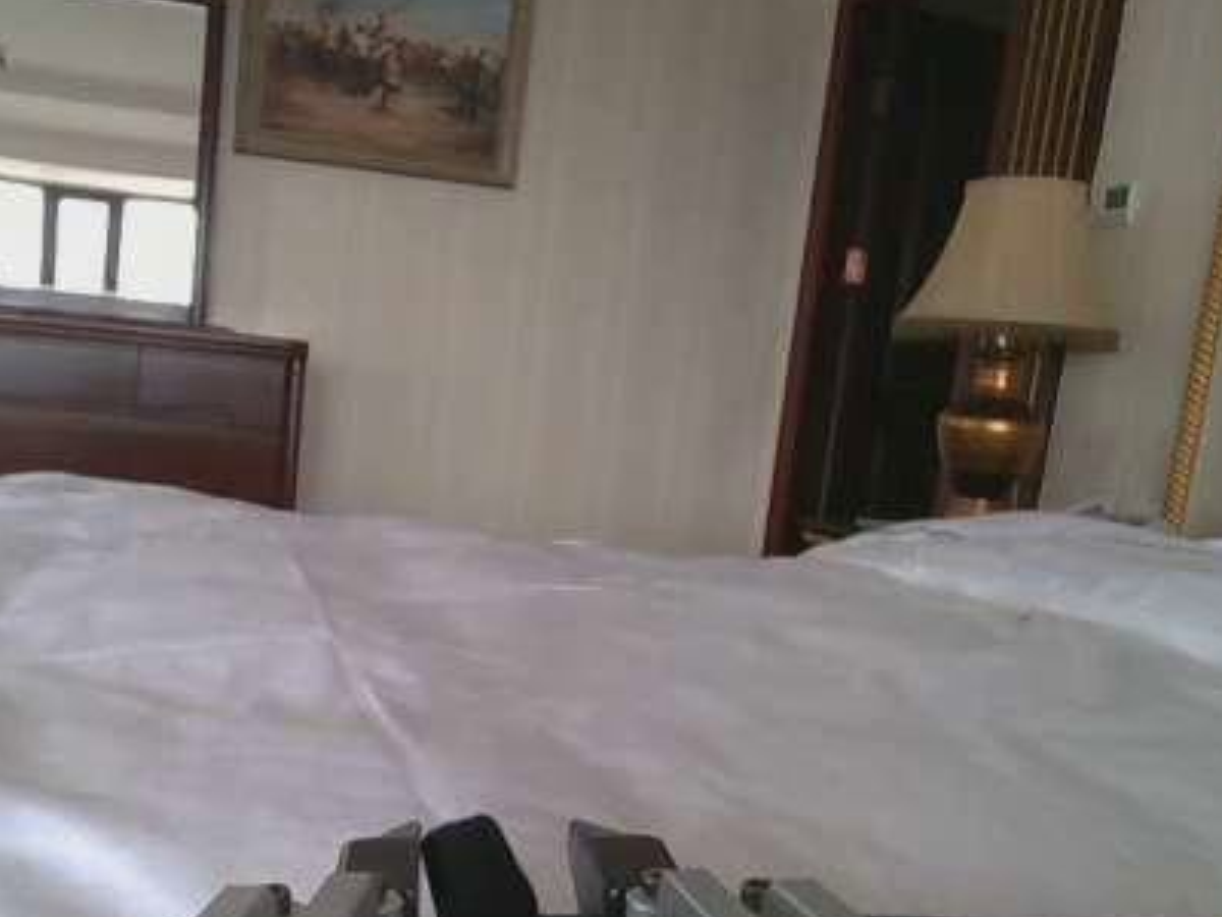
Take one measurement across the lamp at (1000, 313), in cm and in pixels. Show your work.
Physical span ≈ 65.8 cm
Endpoints: (972, 180), (1035, 480)
Apparent span = sqrt((1035 - 972)^2 + (480 - 180)^2) = 307 px
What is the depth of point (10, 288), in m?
3.182
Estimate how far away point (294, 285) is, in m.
3.397
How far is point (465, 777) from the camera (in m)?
0.503
